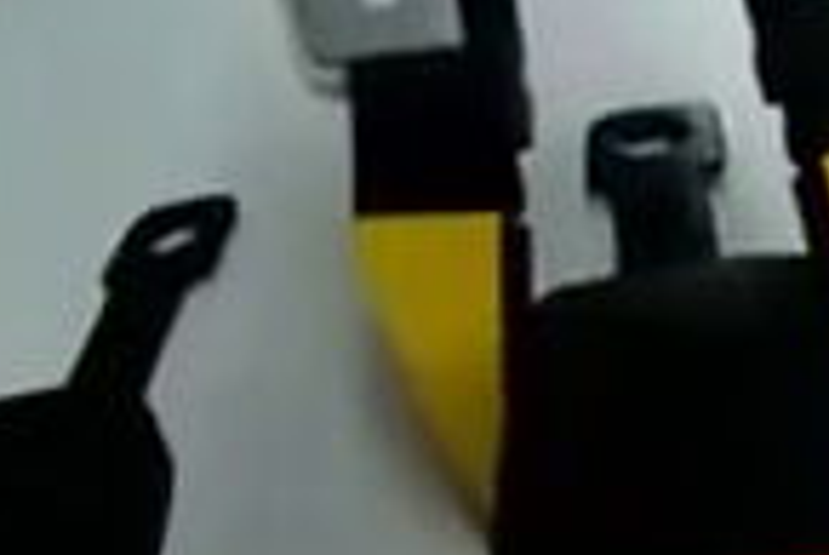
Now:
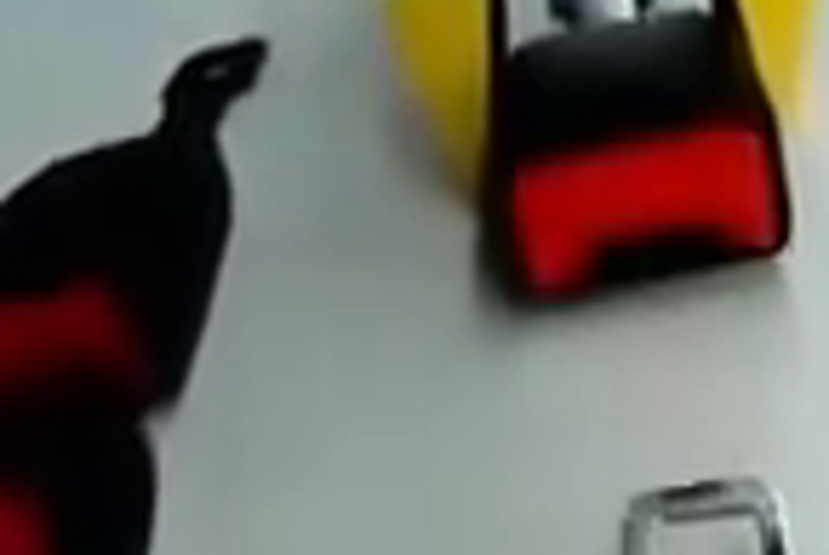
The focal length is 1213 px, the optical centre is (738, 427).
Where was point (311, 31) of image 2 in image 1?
[290, 186]
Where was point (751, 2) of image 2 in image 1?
out of view
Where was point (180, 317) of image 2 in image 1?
out of view
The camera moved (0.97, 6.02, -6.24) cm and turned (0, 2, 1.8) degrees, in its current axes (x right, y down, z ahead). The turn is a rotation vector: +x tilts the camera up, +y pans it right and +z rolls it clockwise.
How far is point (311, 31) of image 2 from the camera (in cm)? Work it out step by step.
Same point in image 1: (290, 186)
Lens distortion: too large to triangulate
Depth by eye ≈ 31.8 cm
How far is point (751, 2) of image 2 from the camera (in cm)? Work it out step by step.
Same point in image 1: out of view, so can't triangulate
Depth by eye ≈ 22.6 cm
